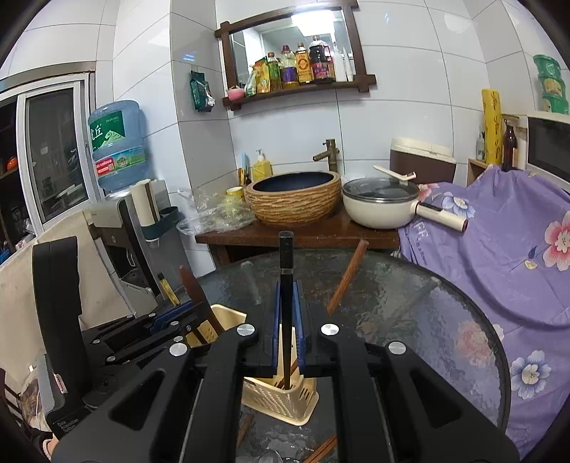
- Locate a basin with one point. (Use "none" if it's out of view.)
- 294,198
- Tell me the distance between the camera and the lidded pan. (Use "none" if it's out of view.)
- about 62.1 cm
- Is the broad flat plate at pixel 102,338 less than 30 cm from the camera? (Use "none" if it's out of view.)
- none
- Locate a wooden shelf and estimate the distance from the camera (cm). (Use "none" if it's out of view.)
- 299,88, 84.3 cm
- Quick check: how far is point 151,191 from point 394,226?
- about 87.8 cm
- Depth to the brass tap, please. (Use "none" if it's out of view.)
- about 93.5 cm
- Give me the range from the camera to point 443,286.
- about 40.0 cm
